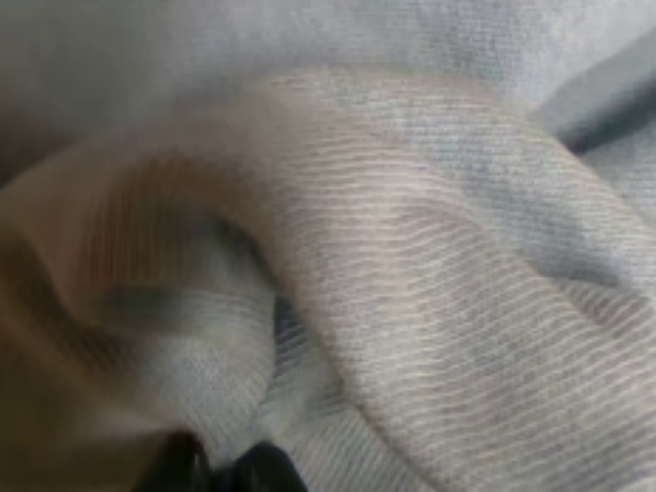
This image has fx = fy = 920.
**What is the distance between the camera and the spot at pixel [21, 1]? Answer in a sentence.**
From the lens, the spot at pixel [21, 1] is about 9.3cm away.

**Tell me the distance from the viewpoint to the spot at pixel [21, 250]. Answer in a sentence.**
The z-distance from the camera to the spot at pixel [21, 250] is 9.0cm.

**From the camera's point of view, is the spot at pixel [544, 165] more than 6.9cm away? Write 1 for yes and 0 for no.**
1

